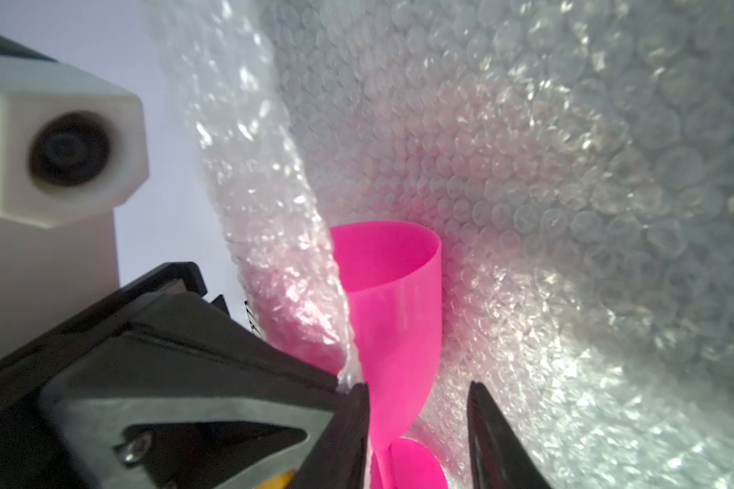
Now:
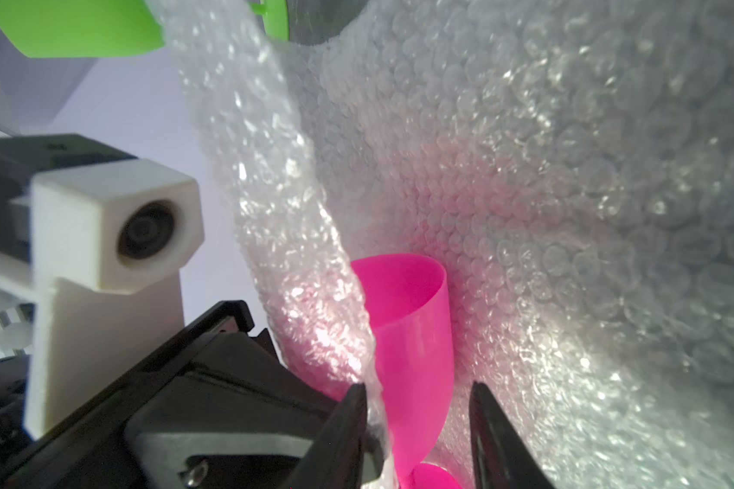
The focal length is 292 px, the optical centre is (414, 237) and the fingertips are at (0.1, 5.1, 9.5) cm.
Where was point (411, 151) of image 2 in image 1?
[424, 102]
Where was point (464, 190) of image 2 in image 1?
[482, 149]
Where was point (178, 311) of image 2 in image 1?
[112, 269]
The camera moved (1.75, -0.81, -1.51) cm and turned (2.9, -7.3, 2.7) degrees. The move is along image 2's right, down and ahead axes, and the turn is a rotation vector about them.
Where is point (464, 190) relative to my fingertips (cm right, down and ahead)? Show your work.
In image 1: (482, 149)
Lens distortion: small
Corrected for the turn = (482, 149) rotated by (-2.9, 7.3, -2.7) degrees = (517, 158)
Disparity in x = 517 − 464 = 53 px
Pixels from centre = 517 − 414 = 103 px
Depth = (focal length × move right − pixels from centre × move ahead) ÷ disparity = (292 × 1.75 − 103 × (-1.51)) ÷ 53 = (511 − (-155.53)) ÷ 53 = 666.53 ÷ 53 = 12.6 cm
Right of the camera = (x − centre x) × depth ÷ focal length = (464 − 414) × 12.6 ÷ 292 = 2.2 cm
Down from the camera = (y − centre y) × depth ÷ focal length = (190 − 237) × 12.6 ÷ 292 = -2.0 cm
From the fingertips = (right, down, depth) − fingertips = (2.2, -2.0, 12.6) − (0.1, 5.1, 9.5) = (2.1, -7.1, 3.1) cm
Between the fingers? no
